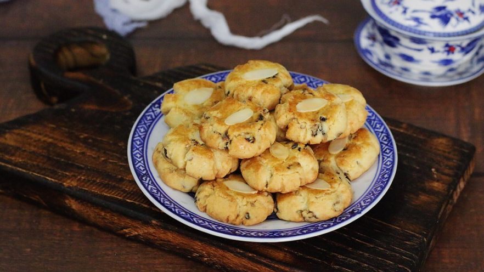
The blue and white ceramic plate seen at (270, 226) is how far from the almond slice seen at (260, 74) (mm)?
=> 114
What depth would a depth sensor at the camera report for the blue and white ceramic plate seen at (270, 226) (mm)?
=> 596
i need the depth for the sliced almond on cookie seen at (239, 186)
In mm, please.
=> 606
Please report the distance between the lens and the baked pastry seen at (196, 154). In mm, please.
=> 600
